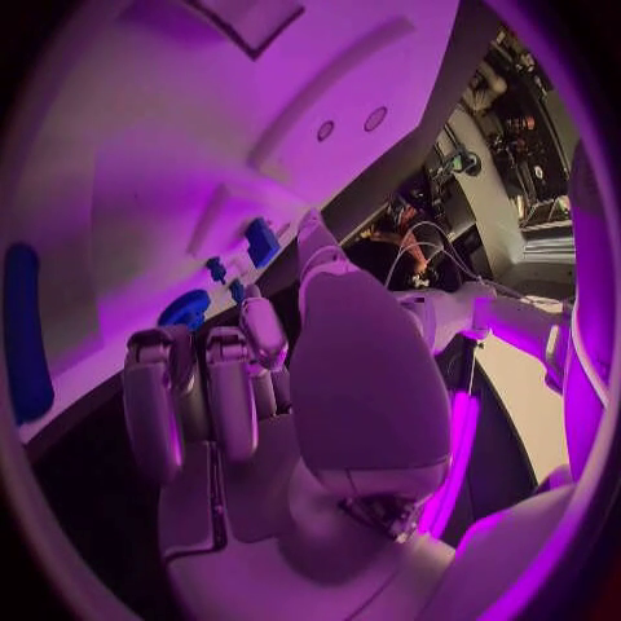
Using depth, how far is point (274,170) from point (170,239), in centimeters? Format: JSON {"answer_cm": 7.1}
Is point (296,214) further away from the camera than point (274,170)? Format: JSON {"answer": true}
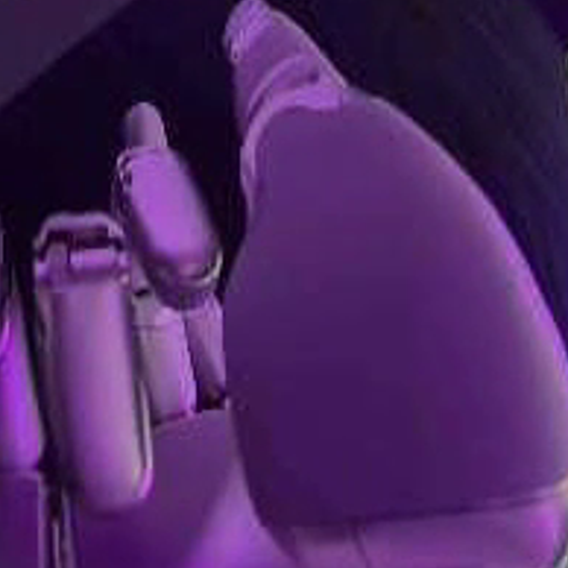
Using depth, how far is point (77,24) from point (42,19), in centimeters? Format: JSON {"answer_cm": 5.7}
